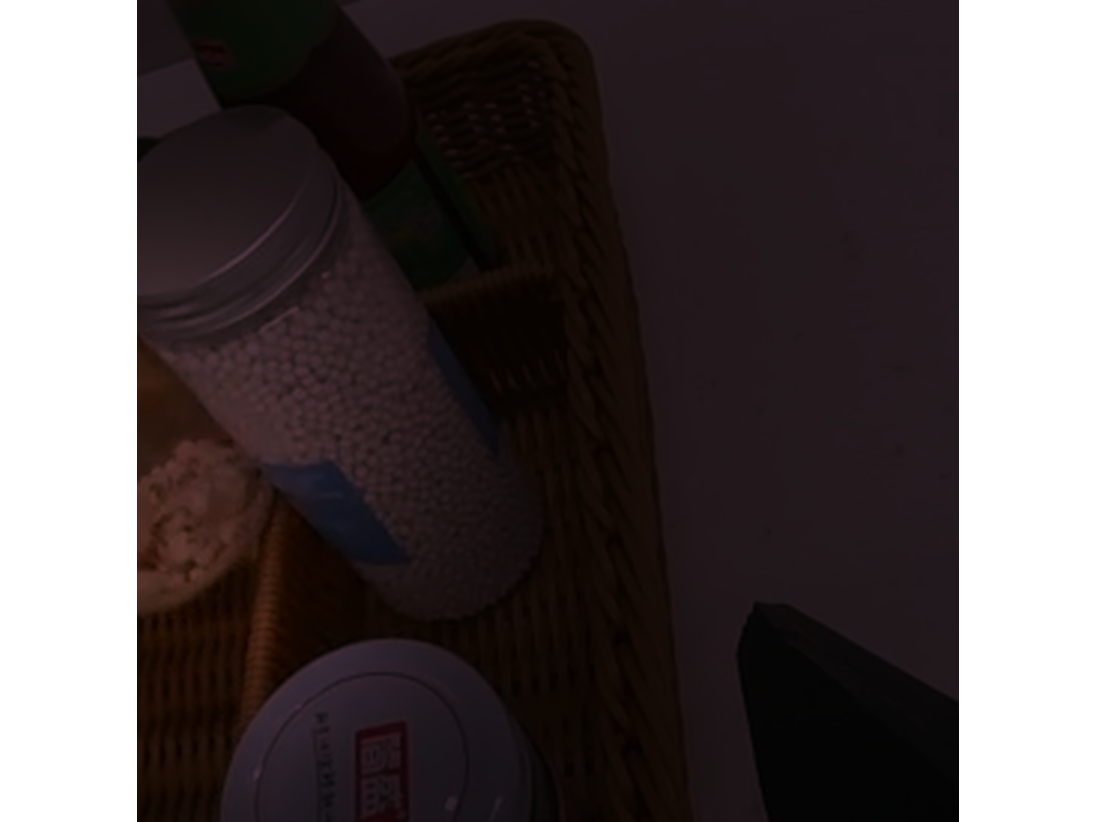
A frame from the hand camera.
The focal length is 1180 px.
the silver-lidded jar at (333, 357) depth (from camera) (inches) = 10.4
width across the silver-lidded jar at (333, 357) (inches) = 2.2
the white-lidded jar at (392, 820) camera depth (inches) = 8.5
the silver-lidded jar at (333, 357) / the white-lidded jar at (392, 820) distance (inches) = 4.1
